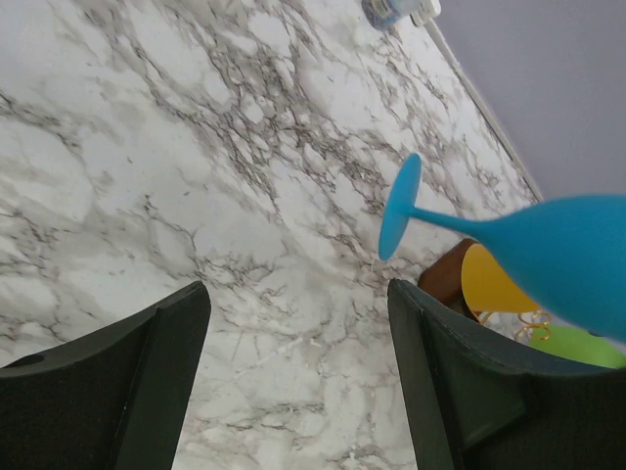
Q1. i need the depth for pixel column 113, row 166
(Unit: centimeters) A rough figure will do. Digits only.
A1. 32

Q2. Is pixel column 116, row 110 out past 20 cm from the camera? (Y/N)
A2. Y

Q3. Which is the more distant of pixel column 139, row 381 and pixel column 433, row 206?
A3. pixel column 433, row 206

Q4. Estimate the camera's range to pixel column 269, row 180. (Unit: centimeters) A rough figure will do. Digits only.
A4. 41

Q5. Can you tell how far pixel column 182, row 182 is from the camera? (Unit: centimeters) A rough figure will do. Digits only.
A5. 35

